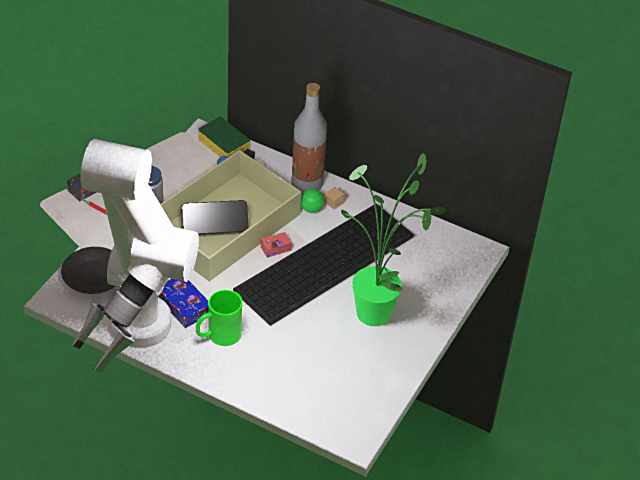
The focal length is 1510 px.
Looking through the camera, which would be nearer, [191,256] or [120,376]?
[191,256]

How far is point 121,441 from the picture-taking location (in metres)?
4.178

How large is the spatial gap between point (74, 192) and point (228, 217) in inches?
14.87

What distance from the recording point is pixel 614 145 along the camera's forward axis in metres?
5.128

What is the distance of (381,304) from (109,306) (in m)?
0.648

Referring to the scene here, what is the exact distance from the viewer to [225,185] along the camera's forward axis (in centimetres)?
359.7

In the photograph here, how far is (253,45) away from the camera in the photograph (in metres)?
3.740

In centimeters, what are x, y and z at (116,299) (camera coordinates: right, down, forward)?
(-38.7, 11.3, 287.5)

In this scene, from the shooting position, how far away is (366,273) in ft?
10.820

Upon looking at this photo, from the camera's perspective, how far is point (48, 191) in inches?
190.41

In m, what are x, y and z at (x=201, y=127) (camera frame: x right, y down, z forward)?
(-0.289, -0.275, 3.685)

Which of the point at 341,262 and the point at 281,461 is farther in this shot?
the point at 281,461

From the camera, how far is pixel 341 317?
10.941 ft

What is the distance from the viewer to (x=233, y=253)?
3.401 metres

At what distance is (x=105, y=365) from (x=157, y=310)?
388 millimetres

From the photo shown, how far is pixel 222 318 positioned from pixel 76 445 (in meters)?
1.145

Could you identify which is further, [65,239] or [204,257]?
[65,239]
